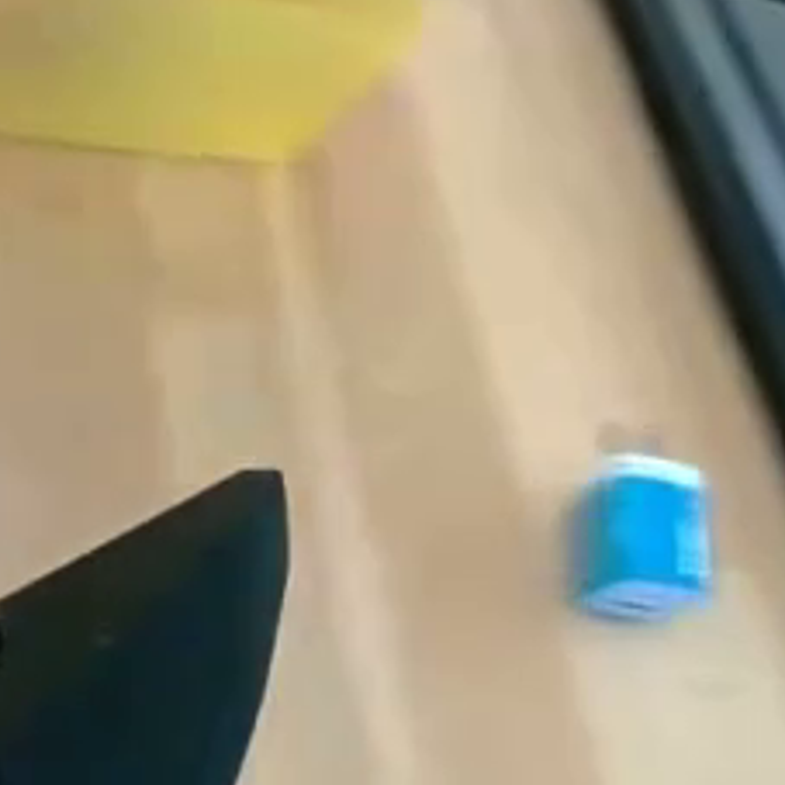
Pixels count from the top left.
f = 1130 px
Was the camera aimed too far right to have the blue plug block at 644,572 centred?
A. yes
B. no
B
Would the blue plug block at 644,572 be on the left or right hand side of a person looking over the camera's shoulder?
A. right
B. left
A
